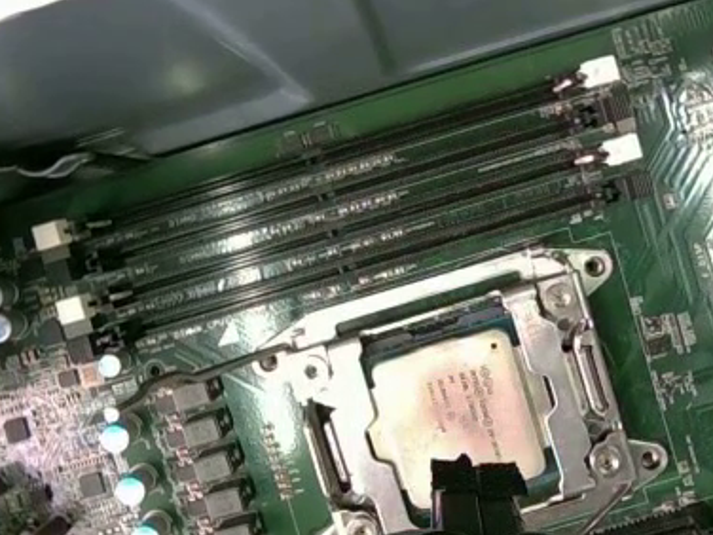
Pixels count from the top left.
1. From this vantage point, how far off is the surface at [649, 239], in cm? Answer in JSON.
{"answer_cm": 19.9}
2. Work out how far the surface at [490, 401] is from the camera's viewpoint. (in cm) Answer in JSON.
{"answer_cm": 20.1}
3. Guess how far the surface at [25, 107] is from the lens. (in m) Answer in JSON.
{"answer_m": 0.140}
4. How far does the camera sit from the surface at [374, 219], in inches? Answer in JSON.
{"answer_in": 8.1}
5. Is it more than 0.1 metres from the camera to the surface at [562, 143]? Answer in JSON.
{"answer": true}
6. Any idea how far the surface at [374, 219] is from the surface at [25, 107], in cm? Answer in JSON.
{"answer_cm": 9.4}
